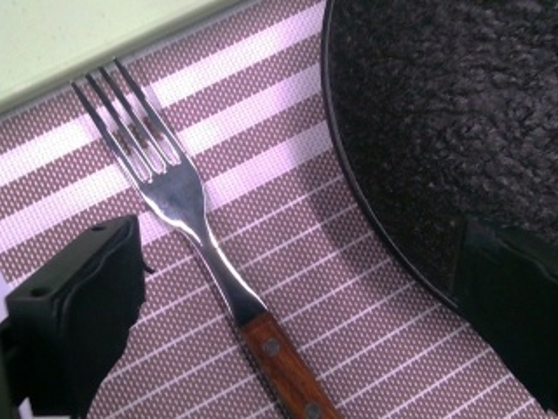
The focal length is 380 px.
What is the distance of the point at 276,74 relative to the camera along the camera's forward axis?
0.157 metres

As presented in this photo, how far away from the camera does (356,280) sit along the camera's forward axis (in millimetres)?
153

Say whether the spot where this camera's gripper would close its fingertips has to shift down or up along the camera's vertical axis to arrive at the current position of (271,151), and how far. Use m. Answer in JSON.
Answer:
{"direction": "up", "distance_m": 0.030}

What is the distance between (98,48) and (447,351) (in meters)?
0.184

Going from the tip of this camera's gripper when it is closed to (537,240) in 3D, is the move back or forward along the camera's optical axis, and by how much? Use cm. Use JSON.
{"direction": "back", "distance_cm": 3.4}

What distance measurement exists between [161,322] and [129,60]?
104 millimetres

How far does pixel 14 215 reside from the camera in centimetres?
14.1

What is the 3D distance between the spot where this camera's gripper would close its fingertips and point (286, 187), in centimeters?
4.3

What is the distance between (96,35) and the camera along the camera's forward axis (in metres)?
0.148

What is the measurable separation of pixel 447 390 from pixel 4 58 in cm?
21.8

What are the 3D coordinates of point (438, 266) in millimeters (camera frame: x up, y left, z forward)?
(-20, -56, 136)

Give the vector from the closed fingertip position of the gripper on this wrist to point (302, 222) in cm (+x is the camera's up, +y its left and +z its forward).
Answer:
(0.1, -0.5, 4.0)

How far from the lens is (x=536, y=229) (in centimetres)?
15.2

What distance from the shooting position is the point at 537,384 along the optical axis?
7.1 centimetres

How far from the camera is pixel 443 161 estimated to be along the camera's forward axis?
15.1 cm

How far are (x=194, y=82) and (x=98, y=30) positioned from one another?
0.141ft

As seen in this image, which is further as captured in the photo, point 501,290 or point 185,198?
point 185,198

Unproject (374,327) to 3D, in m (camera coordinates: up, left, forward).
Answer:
(-0.047, -0.038, 0.152)

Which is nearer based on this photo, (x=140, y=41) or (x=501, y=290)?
(x=501, y=290)

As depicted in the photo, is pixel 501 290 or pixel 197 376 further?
pixel 197 376

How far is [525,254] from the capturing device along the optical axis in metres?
0.073

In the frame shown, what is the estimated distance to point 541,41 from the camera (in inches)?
6.38

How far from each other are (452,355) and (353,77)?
0.381 ft

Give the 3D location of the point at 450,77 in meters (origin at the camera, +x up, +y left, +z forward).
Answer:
(0.053, -0.069, 0.155)

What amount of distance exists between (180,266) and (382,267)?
3.17 inches
